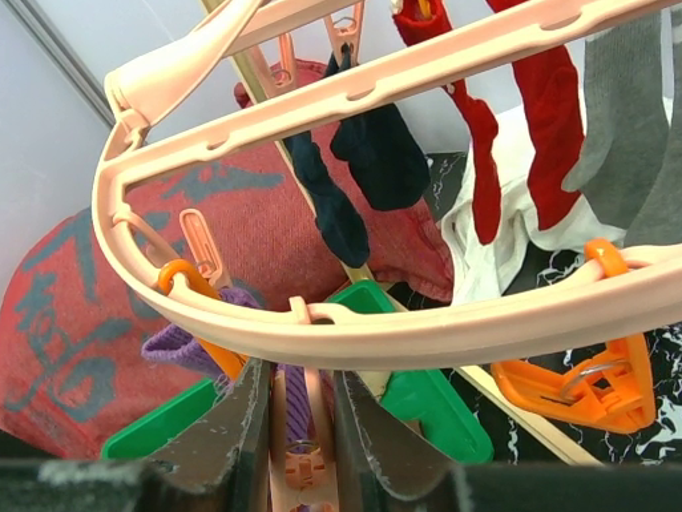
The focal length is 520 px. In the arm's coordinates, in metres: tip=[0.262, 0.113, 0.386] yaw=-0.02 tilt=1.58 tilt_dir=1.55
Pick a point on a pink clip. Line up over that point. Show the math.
Pink clip: at (305, 474)
Spot straight below the gripper: (306, 374)
Gap right in the image ≈ 0.000 m
Gap up in the image ≈ -0.029 m
Image right, in the arm's axes = (cos(yaw), sin(yaw)) = (cos(-0.02), sin(-0.02)) = (1.000, -0.020)
Image up, in the arm's axes = (-sin(yaw), cos(yaw)) = (0.020, 1.000)
Move = gap right × image right + gap up × image up = 0.000 × (1.000, -0.020) + (-0.029) × (0.020, 1.000) = (-0.001, -0.029) m
New position = tip + move = (0.262, 0.113) + (-0.001, -0.029) = (0.261, 0.084) m
Length of the move = √((-0.001)² + (-0.029)²) = 0.029 m
Lined up already (within 0.02 m)? 0.029 ≥ 0.02, so no
